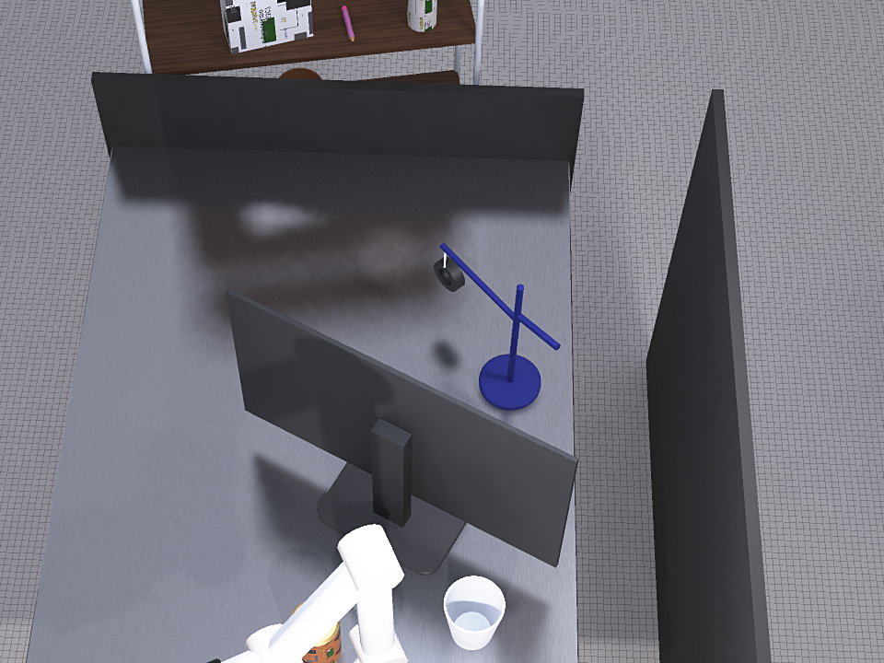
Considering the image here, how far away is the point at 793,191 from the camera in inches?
154.43

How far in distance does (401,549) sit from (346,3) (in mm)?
1033

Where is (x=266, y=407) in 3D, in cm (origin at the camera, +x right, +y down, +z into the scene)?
(-27.6, 11.9, 260.0)

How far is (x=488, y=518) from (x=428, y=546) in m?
0.150

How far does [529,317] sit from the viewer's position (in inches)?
112.27

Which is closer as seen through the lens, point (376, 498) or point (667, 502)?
point (376, 498)

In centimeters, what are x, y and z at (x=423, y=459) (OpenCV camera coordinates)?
(-2.8, 18.9, 245.7)

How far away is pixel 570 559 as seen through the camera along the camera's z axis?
8.570 feet

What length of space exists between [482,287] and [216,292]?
510 mm

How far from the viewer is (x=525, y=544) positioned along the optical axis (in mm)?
2508

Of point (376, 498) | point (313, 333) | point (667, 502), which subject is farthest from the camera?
point (667, 502)

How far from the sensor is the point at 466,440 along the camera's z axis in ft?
7.672

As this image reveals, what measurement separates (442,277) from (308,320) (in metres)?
0.255

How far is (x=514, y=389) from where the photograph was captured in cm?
275.9

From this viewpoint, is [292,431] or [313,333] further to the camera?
[292,431]

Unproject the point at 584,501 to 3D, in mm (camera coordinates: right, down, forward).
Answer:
(299, 357, 3478)

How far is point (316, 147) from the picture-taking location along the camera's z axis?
9.909 ft

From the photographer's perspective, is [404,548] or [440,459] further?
[404,548]

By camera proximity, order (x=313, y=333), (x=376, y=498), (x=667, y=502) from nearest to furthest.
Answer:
(x=313, y=333)
(x=376, y=498)
(x=667, y=502)

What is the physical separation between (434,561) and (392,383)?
0.403 metres

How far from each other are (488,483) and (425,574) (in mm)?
253

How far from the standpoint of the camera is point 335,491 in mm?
2656

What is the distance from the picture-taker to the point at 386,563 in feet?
6.850
